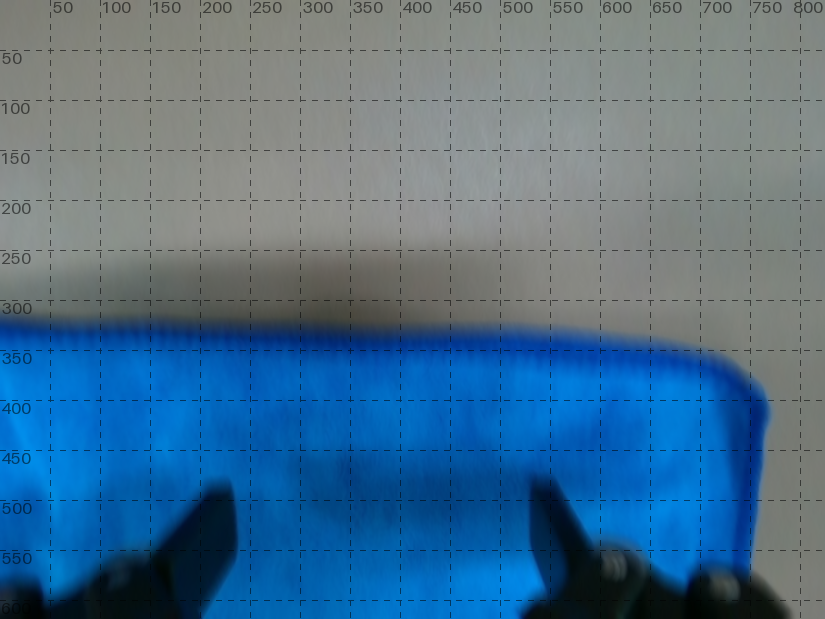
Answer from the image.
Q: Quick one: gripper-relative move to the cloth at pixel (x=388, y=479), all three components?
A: Right by 0.2cm, then up by 0.3cm, then forward by 0.3cm.
